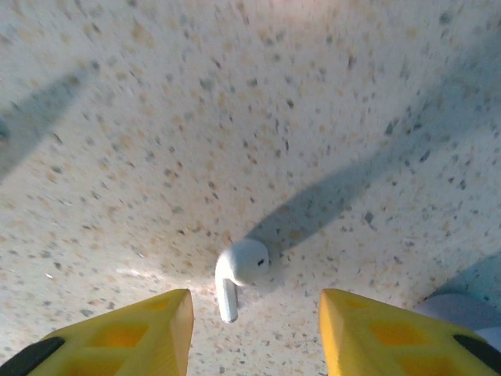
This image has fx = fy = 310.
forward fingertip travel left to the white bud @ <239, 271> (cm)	1.0
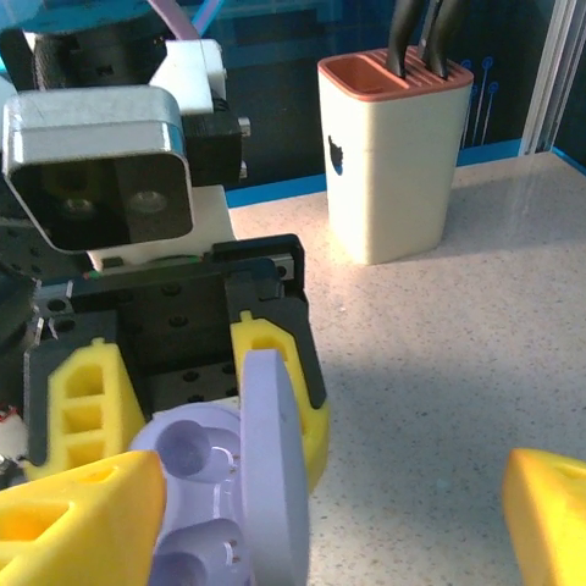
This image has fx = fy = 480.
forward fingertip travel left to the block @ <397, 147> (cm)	42.5
